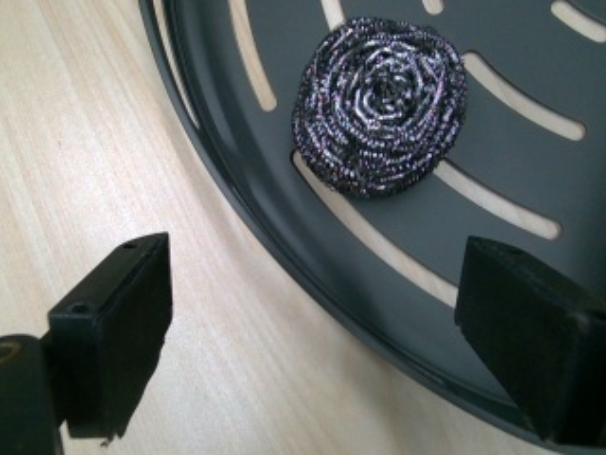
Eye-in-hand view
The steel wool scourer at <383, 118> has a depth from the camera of 133 millimeters.
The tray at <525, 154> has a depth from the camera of 169 millimeters.
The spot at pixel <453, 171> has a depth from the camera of 171 millimeters.
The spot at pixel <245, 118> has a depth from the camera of 177 millimeters.
